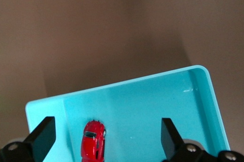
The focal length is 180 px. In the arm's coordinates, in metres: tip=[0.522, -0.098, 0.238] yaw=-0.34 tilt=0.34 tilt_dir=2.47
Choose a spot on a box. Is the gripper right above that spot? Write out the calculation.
Box: at (214, 106)
Where the gripper would land: (148, 85)
Error right in the picture ~ 0.106 m
Error up in the picture ~ -0.015 m
Picture right, in the arm's axes = (cos(yaw), sin(yaw)) = (cos(-0.34), sin(-0.34)) = (0.943, -0.333)
Picture up, in the arm's axes = (-sin(yaw), cos(yaw)) = (0.333, 0.943)
Move = error right * picture right + error up * picture up = 0.106 * (0.943, -0.333) + (-0.015) * (0.333, 0.943) = (0.095, -0.049) m
Goal = tip + move = (0.522, -0.098) + (0.095, -0.049) = (0.617, -0.147) m
Length of the move = sqrt(0.095**2 + (-0.049)**2) = 0.107 m
Lined up (within 0.02 m)? 0.107 >= 0.02, so no
